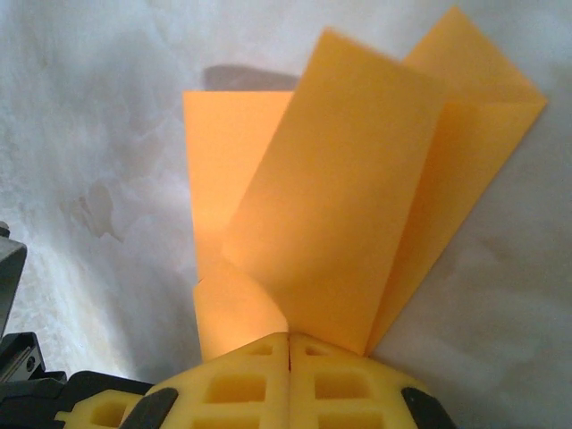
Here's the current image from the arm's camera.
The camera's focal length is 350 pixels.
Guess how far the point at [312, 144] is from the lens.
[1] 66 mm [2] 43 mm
1
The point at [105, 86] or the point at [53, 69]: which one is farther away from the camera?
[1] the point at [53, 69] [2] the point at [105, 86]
1
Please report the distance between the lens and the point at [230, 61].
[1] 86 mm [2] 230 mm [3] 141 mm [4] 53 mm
1
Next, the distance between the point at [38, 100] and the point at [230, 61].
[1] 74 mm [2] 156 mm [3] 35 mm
2
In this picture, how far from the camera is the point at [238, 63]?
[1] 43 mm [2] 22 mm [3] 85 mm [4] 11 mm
3
